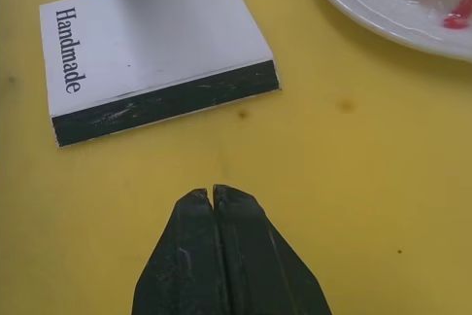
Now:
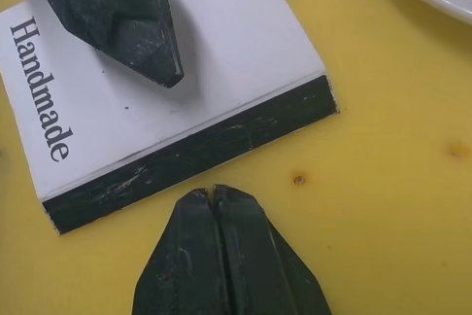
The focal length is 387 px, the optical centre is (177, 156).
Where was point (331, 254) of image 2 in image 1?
[259, 165]
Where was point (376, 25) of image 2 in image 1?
[308, 25]
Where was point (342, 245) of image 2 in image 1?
[267, 160]
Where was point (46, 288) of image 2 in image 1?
[43, 180]
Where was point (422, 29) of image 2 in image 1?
[338, 31]
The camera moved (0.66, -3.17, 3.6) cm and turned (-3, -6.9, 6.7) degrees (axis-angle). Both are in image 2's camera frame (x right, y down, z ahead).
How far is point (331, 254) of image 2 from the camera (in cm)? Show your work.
Match in image 1: (259, 165)
Lens distortion: small
Without the rotation = (259, 165) rotated by (3, 6.9, -6.7) degrees = (309, 132)
Parallax in y = 132 - 254 = -122 px
Pixels from centre = 132 - 156 = -24 px
Depth = (focal length * move down - pixels from centre * move ahead) / parallax = (387 * (-3.17) - (-24) * 3.6) / (-122) = (-1226.79 - (-86.4)) / (-122) = -1140.39 / (-122) = 9.3 cm
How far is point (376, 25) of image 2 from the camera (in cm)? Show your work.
Match in image 1: (308, 25)
Lens distortion: small
Without the rotation = (308, 25) rotated by (3, 6.9, -6.7) degrees = (347, -23)
Parallax in y = -23 - 25 = -48 px
Pixels from centre = -23 - 156 = -179 px
Depth = (focal length * move down - pixels from centre * move ahead) / parallax = (387 * (-3.17) - (-179) * 3.6) / (-48) = (-1226.79 - (-644.4)) / (-48) = -582.39 / (-48) = 12.1 cm
